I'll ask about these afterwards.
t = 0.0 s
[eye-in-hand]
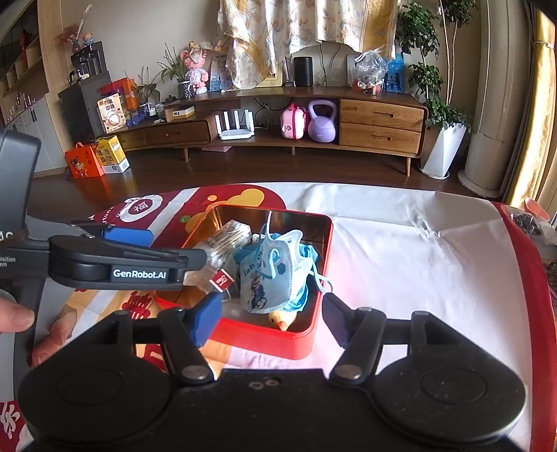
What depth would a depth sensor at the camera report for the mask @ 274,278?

0.23 m

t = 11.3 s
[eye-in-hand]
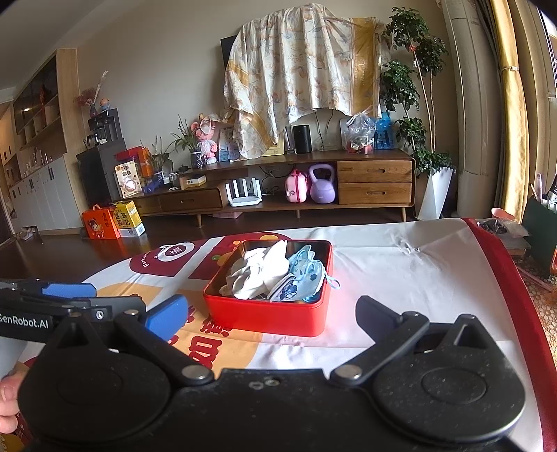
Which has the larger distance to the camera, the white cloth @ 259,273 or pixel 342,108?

Pixel 342,108

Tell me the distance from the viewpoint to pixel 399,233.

0.57 m

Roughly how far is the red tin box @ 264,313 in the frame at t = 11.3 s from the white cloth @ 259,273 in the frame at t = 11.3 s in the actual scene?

0.06 m

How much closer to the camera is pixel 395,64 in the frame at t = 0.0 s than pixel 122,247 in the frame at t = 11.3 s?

0.71 m

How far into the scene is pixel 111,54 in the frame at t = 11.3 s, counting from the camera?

1.74 m

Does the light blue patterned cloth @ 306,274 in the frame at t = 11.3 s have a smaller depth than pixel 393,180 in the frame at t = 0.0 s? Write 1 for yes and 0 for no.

1

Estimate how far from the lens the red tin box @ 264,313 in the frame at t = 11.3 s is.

0.35 m

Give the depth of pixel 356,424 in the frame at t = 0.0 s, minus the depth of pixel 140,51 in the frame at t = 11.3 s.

-1.67 m

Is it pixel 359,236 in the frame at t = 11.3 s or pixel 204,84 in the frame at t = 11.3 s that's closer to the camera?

Pixel 359,236 in the frame at t = 11.3 s

